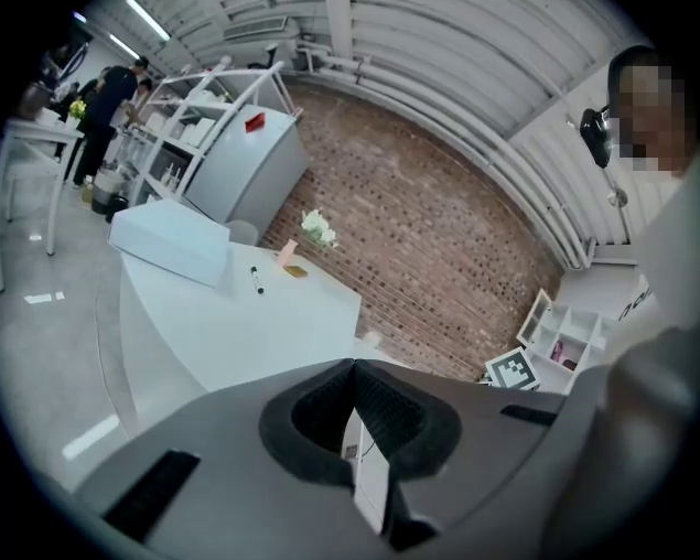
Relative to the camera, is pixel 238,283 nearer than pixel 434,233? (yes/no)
yes
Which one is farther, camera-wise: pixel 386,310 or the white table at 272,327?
pixel 386,310
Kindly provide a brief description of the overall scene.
A wide-angle camera looks across an indoor room with white furniture, a brick surface and a white ceiling with exposed pipes. A pale table holding a few small items stands in front of the gripper, with shelving behind it. People are visible at the upper left, and another person, whose face is pixelated, is at the right edge.
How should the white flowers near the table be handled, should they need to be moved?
Gently, without crushing the petals.
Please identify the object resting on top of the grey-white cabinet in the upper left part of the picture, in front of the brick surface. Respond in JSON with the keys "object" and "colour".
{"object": "small item of unclear type, possibly folded", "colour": "red"}
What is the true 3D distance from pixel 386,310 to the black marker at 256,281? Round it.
about 125 cm
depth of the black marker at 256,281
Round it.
about 45 cm
